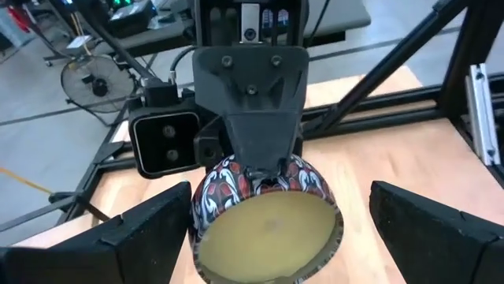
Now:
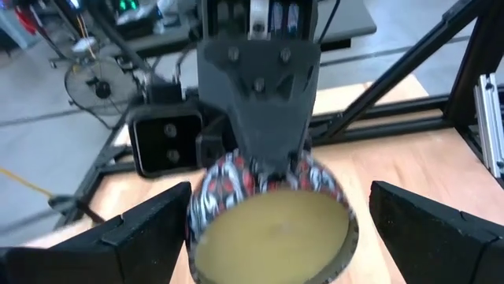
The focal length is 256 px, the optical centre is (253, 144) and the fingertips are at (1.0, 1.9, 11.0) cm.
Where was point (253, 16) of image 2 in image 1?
[244, 23]
